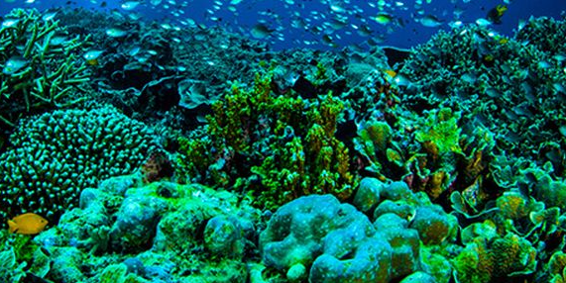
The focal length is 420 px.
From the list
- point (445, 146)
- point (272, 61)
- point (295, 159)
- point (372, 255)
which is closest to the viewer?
point (372, 255)

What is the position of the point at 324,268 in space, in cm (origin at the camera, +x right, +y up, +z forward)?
(23, -73, 247)

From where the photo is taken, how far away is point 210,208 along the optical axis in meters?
3.39

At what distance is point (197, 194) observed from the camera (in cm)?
376

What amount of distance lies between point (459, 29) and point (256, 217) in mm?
9145

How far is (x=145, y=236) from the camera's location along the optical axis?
10.0 ft

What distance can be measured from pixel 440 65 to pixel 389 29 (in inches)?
150

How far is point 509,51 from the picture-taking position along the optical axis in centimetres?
1053

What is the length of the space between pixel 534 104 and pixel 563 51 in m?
4.52

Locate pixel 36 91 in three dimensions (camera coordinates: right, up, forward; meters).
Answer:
(-3.47, 0.70, 5.65)

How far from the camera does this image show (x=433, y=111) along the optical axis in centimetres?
542

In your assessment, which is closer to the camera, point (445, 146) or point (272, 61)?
point (445, 146)

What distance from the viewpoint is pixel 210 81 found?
914cm

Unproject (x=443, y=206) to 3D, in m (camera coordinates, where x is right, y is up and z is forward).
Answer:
(1.65, -0.67, 4.56)

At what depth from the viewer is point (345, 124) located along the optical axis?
537 cm

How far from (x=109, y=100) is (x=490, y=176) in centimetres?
624

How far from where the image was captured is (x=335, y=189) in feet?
12.4

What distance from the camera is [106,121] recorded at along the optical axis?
16.1 feet

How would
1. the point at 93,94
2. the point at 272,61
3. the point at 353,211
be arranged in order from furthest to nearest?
the point at 272,61, the point at 93,94, the point at 353,211

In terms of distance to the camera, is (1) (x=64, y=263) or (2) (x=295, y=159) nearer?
(1) (x=64, y=263)

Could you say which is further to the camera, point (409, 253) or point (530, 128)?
point (530, 128)

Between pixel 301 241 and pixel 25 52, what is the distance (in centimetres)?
489

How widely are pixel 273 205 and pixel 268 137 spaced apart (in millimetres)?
988
